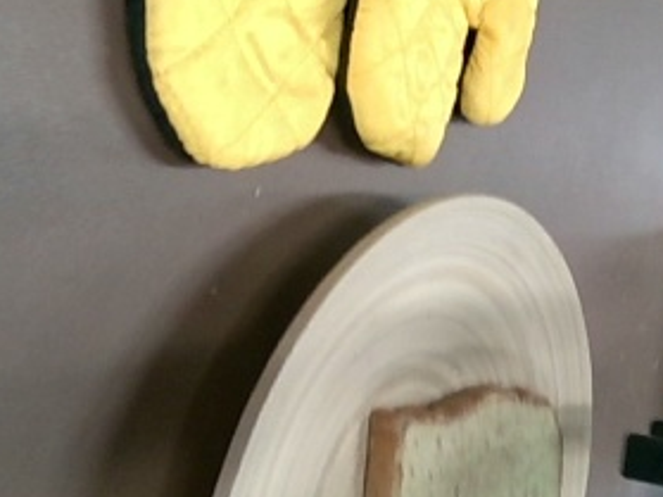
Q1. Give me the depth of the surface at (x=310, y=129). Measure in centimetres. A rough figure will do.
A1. 35 centimetres

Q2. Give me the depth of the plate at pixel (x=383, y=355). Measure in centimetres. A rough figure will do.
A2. 38 centimetres

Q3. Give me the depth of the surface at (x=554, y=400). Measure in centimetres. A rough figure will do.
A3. 50 centimetres

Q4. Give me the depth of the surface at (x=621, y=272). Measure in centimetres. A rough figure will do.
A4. 66 centimetres

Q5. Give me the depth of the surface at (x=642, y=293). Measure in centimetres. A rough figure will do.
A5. 70 centimetres

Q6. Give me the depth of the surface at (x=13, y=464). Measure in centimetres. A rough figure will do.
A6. 29 centimetres

